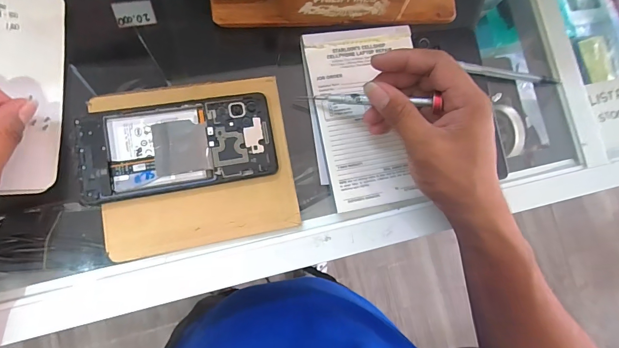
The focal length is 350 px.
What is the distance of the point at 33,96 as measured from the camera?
0.29 m

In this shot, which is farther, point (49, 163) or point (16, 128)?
point (49, 163)

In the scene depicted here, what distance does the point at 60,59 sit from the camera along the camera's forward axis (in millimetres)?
291

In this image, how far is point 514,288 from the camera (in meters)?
0.28

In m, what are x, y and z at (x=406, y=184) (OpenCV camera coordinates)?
(0.088, 0.010, 0.319)

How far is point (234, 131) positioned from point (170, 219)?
0.298 ft

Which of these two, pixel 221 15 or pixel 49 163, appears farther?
pixel 221 15

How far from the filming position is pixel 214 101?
0.30 meters

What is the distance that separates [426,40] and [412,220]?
17.6cm

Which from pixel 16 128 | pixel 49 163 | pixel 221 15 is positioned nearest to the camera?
pixel 16 128

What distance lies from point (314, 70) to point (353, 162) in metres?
0.09

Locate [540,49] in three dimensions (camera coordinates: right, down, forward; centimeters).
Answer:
(24.4, -13.2, 36.8)

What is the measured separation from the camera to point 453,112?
25.9 centimetres

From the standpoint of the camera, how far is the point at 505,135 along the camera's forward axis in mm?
521

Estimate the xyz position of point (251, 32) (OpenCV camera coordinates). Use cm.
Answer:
(-6.4, -15.5, 38.4)

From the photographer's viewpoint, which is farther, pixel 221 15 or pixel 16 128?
pixel 221 15

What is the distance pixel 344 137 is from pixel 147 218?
18.0 centimetres

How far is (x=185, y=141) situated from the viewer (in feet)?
0.95

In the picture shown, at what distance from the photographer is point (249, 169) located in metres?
0.30

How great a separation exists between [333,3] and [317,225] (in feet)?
0.64

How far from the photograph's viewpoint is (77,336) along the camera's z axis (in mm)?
1249

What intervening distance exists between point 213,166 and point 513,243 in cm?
25.0

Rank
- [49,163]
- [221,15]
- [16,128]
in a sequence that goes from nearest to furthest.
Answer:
[16,128] < [49,163] < [221,15]
